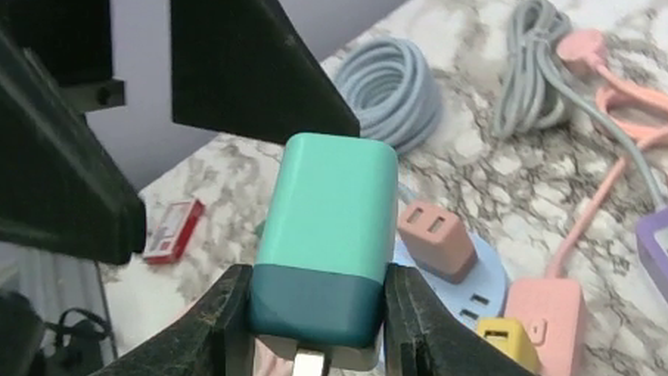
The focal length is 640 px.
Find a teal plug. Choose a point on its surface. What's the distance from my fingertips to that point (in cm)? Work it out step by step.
Where the fingertips would meet: at (323, 276), depth ≈ 14.9 cm
Teal plug: at (328, 236), depth ≈ 12.7 cm
Forward = object depth - fingertip depth = 12.7 - 14.9 = -2.2 cm
Right of the fingertips ≈ 0.2 cm
Down from the fingertips ≈ -1.1 cm
Distance = sqrt(forward^2 + right^2 + down^2) = sqrt((-2.2)^2 + 0.2^2 + (-1.1)^2) = 2.5 cm
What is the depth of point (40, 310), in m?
0.643
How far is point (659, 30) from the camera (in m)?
0.530
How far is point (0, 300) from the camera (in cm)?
44.4
